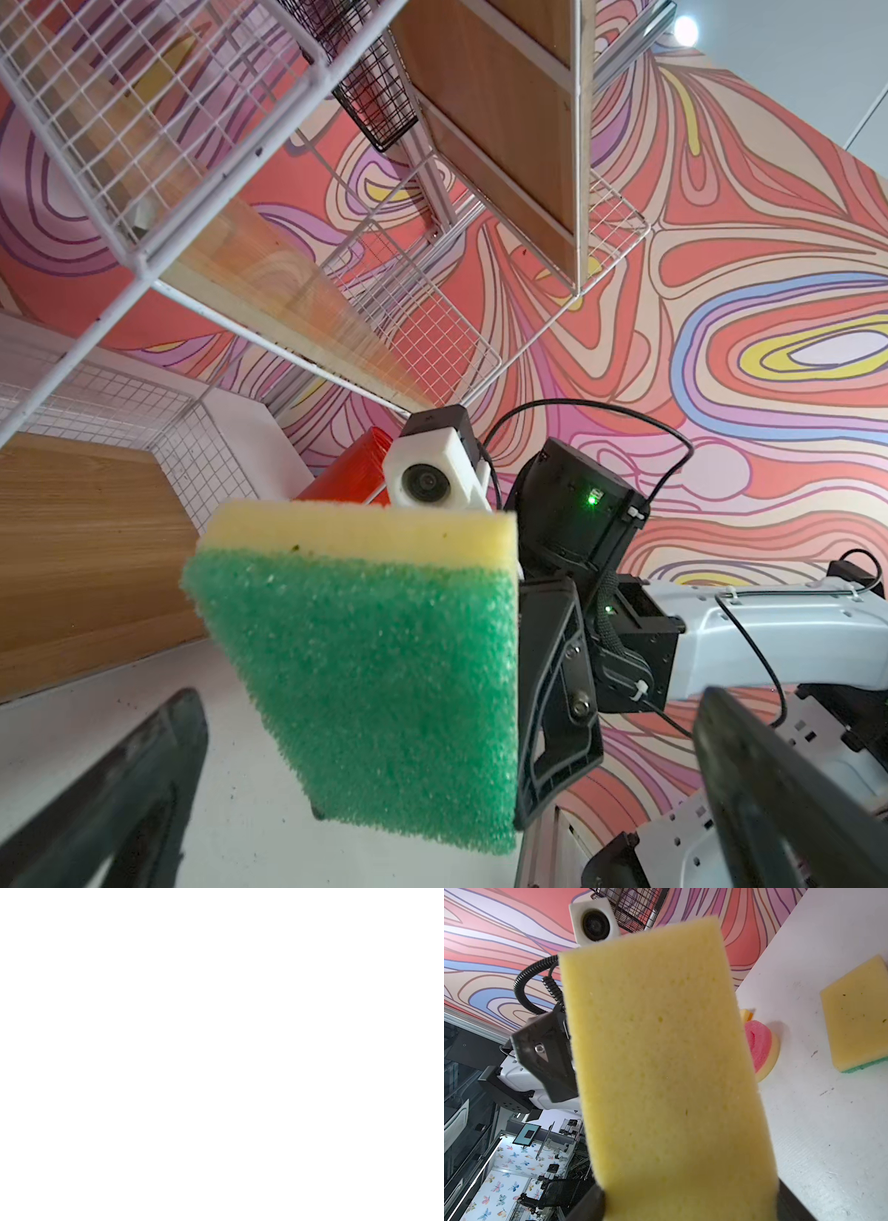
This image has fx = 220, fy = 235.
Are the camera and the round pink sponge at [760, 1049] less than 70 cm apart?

yes

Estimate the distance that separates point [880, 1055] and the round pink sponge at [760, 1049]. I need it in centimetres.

approximately 15.3 cm

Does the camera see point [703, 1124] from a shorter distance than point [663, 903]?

yes

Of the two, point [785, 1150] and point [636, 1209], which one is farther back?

point [785, 1150]

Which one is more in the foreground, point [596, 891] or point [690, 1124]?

point [690, 1124]

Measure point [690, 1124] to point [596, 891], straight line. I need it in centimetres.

approximately 57.5 cm

